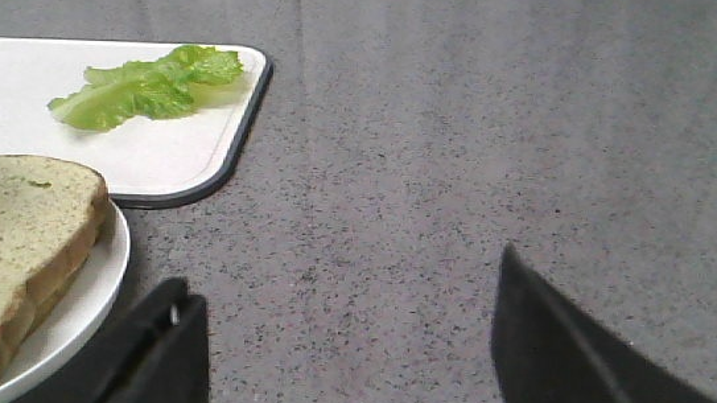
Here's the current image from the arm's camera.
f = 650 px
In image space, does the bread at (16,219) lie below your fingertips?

no

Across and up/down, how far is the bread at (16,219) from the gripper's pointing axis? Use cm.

left: 18 cm / down: 9 cm

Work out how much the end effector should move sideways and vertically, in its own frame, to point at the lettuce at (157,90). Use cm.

left: 15 cm / down: 7 cm

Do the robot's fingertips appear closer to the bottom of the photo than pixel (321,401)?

no

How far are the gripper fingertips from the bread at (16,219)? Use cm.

29 cm

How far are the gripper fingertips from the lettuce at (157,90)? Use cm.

43 cm

